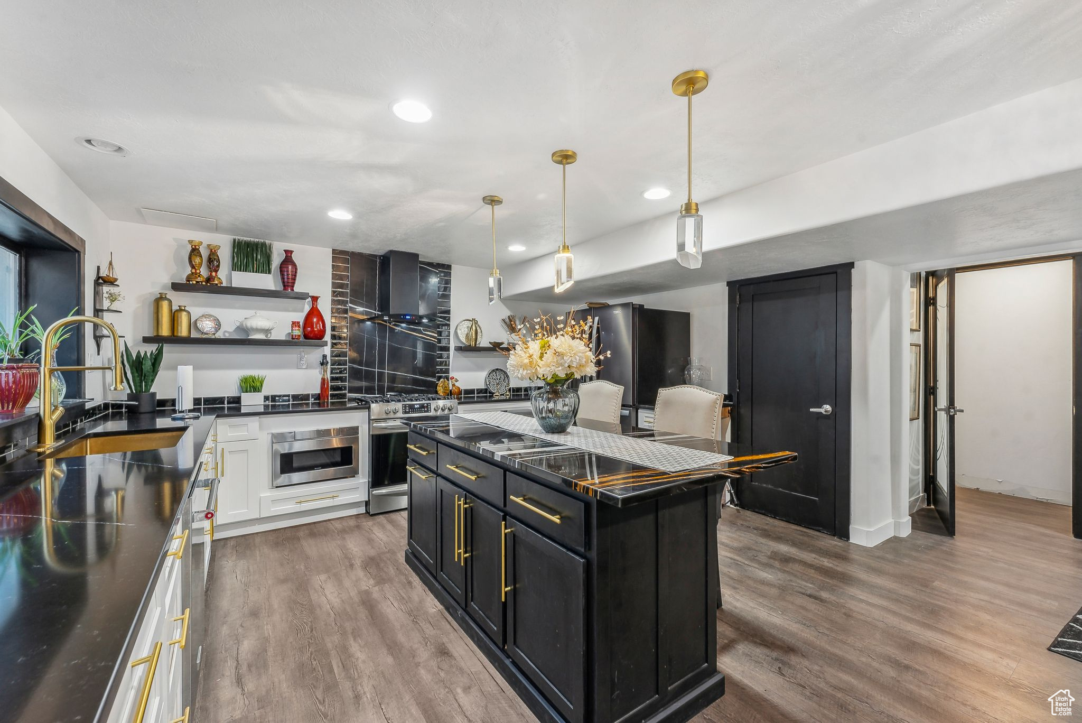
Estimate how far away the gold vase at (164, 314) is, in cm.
378.1
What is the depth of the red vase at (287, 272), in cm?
426.6
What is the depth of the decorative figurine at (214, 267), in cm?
397.1
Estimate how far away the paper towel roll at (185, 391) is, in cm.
363.7
